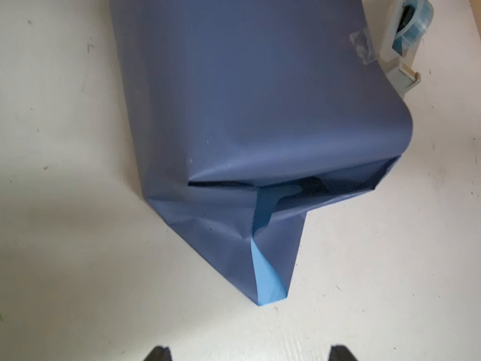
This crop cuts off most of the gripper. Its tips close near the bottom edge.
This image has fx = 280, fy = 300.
<question>Straight-line distance, gripper fingertips to the tape dispenser located at (397, 30)? Round it.</question>
<answer>12 in</answer>
<question>Need to align with the paper located at (243, 86): what's my horizontal and vertical correction? Round it.</question>
<answer>Left: 0 in / up: 3 in</answer>
<question>What's the camera depth reading for the paper located at (243, 86)? Round it.</question>
<answer>5 in</answer>
